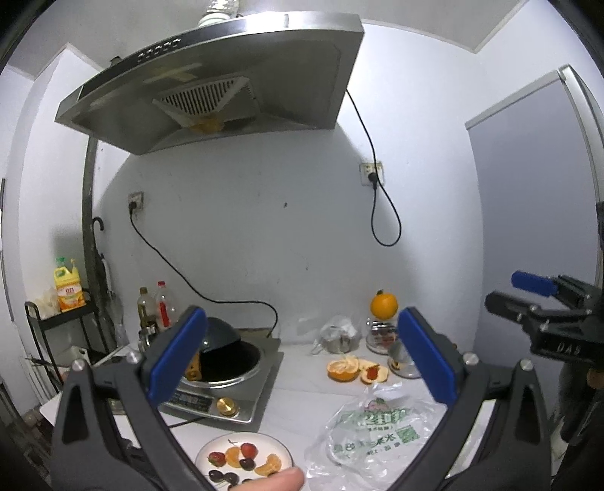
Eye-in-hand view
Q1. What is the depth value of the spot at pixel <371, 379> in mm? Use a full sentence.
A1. From where the picture was taken, the spot at pixel <371, 379> is about 550mm away.

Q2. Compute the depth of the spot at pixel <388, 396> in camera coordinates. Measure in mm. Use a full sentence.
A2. The camera is separated from the spot at pixel <388, 396> by 402mm.

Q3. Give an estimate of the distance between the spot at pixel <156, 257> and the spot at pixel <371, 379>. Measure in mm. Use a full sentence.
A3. The real-world distance between the spot at pixel <156, 257> and the spot at pixel <371, 379> is approximately 918mm.

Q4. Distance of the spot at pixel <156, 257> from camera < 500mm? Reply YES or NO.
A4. NO

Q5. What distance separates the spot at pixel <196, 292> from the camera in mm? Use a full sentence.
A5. The spot at pixel <196, 292> appears at a camera distance of 848mm.

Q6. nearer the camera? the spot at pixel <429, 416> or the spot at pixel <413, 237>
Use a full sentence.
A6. Of the spot at pixel <429, 416> and the spot at pixel <413, 237>, the one in front from the camera's view is the spot at pixel <429, 416>.

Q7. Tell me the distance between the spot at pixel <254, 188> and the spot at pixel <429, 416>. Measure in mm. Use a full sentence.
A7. In the real scene, the spot at pixel <254, 188> and the spot at pixel <429, 416> are separated by 893mm, point to point.

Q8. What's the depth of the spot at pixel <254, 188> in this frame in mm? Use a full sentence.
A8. The spot at pixel <254, 188> appears at a camera distance of 833mm.

